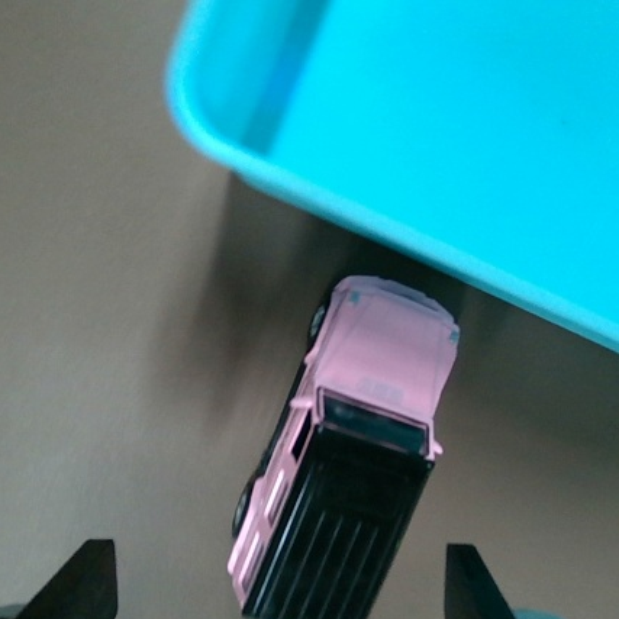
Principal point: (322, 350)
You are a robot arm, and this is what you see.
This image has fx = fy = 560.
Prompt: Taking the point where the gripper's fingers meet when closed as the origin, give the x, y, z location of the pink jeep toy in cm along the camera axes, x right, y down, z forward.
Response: (1.2, -1.0, 1.8)

